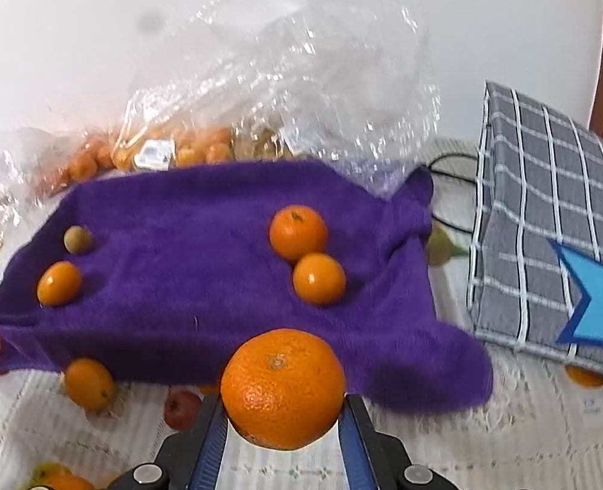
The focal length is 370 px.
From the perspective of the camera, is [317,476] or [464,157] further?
[464,157]

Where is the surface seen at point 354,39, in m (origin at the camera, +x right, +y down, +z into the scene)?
(0.051, -0.197, 0.314)

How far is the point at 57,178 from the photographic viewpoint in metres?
0.40

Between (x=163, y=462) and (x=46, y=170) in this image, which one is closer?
(x=163, y=462)

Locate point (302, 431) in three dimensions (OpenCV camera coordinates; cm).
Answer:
(0.1, 5.2, 9.6)

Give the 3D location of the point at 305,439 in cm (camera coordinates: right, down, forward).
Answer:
(0.2, 5.6, 9.7)

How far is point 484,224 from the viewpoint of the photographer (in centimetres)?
28.0

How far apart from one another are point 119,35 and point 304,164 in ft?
1.18

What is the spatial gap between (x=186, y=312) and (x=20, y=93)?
0.55 meters

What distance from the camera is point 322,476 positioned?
0.528 feet

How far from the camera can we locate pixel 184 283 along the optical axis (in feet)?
0.89

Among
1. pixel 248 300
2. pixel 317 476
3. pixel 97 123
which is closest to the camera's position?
pixel 317 476

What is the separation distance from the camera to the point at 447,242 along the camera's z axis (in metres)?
0.31

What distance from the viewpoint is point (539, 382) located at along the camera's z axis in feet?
0.63

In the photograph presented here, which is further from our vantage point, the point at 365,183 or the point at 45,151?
the point at 45,151

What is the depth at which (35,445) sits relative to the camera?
0.550 feet

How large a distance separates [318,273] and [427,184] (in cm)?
16.4

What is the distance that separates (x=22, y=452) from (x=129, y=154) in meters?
0.38

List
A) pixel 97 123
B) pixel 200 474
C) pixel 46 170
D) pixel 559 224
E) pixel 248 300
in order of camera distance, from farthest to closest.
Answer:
pixel 97 123, pixel 46 170, pixel 559 224, pixel 248 300, pixel 200 474

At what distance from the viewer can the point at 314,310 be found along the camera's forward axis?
0.774 ft

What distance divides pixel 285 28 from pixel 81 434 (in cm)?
44.9

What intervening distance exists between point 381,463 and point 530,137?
375 mm

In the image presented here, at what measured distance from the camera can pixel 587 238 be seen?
0.26 m
